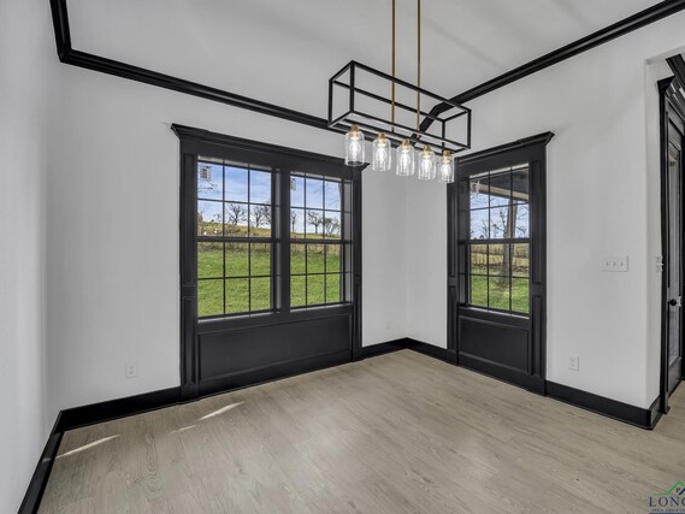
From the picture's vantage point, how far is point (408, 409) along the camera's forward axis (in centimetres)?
286

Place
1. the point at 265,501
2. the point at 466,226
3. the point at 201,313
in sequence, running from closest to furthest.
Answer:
the point at 265,501 < the point at 201,313 < the point at 466,226

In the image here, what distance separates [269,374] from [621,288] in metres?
3.14

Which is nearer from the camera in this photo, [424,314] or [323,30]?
[323,30]

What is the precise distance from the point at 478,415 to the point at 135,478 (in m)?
2.39

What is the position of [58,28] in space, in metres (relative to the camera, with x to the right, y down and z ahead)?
(-1.87, -1.50, 2.31)

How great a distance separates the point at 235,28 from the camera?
2.59 m

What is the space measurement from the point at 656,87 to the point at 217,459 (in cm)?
417

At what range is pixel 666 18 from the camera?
94.6 inches

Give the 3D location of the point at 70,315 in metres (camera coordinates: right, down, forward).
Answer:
(-1.98, 0.43, 2.55)

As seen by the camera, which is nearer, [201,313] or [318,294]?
[201,313]

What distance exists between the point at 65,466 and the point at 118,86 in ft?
8.84

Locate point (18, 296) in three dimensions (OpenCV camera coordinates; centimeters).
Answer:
(-154, 19, 167)

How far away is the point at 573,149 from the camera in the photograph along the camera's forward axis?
9.56 feet

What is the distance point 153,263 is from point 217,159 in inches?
42.6

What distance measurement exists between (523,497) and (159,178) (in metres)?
3.33

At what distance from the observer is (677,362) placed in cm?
320

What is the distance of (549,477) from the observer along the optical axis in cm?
198

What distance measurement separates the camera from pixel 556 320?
3.03 m

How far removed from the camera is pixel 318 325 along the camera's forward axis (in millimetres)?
3832

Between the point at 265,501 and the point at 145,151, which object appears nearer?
the point at 265,501

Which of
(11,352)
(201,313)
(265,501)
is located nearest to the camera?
(11,352)

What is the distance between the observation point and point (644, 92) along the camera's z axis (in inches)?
99.2
